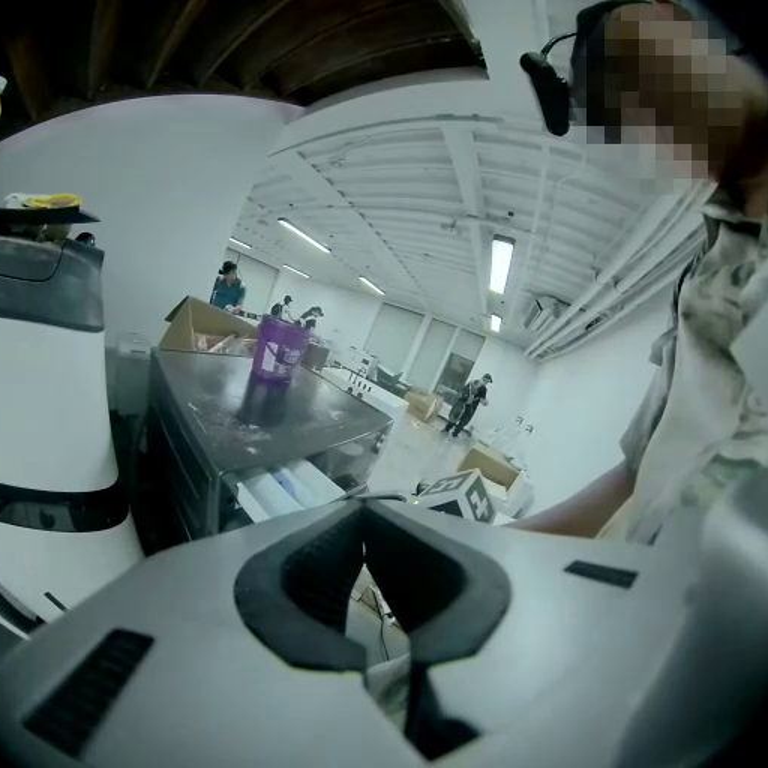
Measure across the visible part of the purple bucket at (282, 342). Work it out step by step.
Physical size ≈ 12.9 cm
Opposite edges: (257, 344), (298, 359)
Size in pixels = √((298 - 257)² + (359 - 344)²) = 44 px
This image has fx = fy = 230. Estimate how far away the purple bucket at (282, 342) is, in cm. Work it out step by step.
Distance = focal length × physical size / size in pixels = 230 × 12.9 / 44 = 67.4 cm
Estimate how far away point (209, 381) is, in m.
0.479
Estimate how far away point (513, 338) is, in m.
4.321
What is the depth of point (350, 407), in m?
0.702
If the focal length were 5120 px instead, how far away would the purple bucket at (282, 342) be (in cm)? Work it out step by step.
Distance = focal length × physical size / size in pixels = 5120 × 12.9 / 44 = 1501.1 cm
